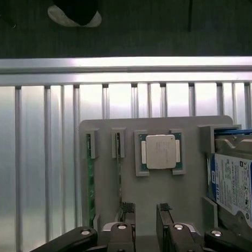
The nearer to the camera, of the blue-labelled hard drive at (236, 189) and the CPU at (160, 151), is the blue-labelled hard drive.
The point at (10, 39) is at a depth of 117.5 centimetres.
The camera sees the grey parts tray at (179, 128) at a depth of 28.5 centimetres.
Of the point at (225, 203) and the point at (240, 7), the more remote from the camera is the point at (240, 7).
